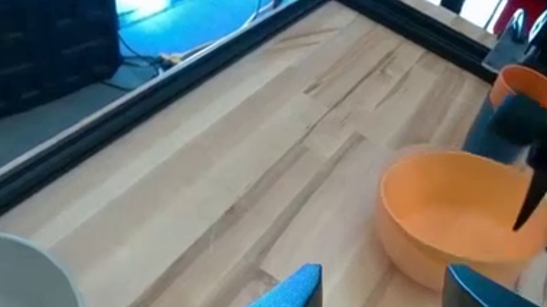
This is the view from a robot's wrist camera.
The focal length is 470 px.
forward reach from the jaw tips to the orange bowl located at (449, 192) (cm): 39.5
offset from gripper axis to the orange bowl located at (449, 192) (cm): right 11.3; down 10.2
